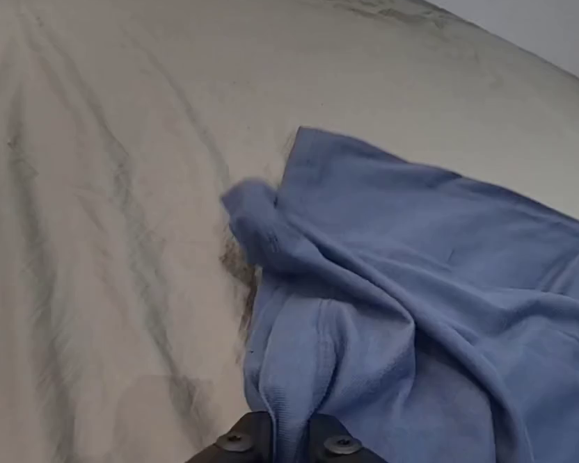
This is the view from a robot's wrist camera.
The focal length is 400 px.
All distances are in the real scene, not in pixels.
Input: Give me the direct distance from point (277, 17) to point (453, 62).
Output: 12.7 inches.
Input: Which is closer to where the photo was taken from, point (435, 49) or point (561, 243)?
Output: Point (561, 243).
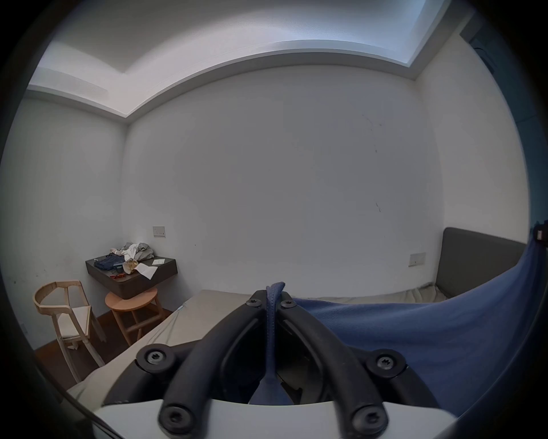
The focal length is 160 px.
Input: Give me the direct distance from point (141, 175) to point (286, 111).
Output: 60.3 inches.
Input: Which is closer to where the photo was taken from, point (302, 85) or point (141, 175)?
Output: Point (302, 85).
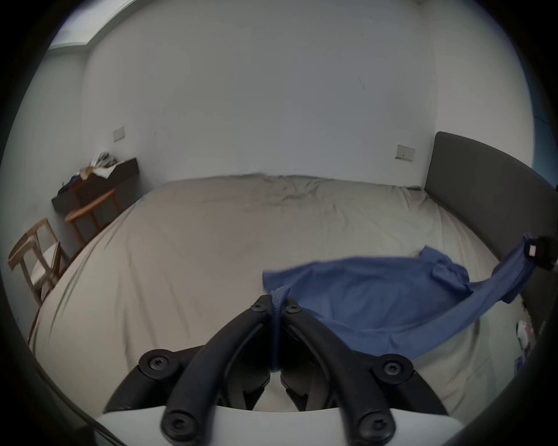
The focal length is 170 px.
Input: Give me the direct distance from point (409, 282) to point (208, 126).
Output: 47.3 inches.
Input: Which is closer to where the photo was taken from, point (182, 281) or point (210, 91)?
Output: Point (182, 281).
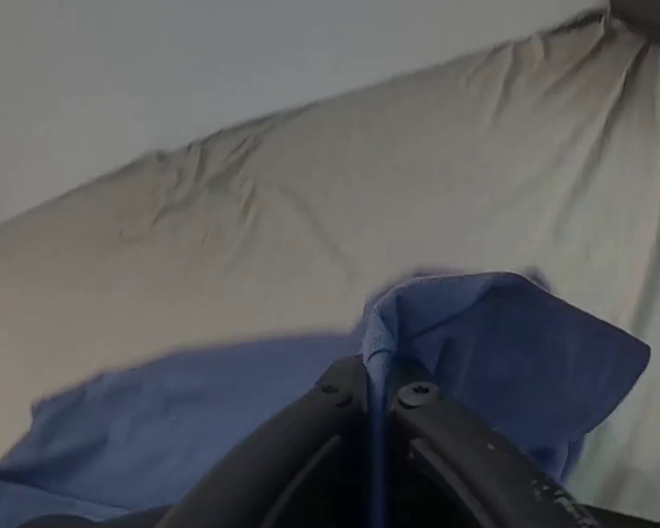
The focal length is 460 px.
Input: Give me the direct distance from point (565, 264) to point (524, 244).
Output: 2.2 inches.
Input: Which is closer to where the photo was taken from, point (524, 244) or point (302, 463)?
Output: Point (302, 463).
